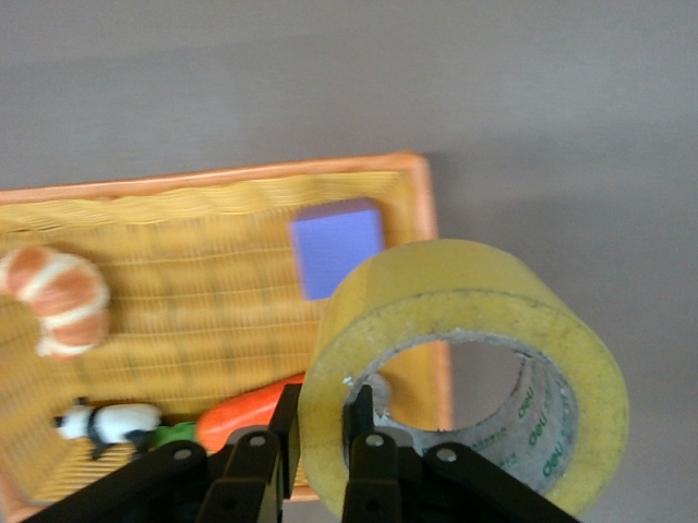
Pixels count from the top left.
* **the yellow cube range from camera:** yellow cube not visible
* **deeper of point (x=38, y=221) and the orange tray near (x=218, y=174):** point (x=38, y=221)
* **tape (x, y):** (x=469, y=360)
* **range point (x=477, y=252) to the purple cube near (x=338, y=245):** 16.7 cm
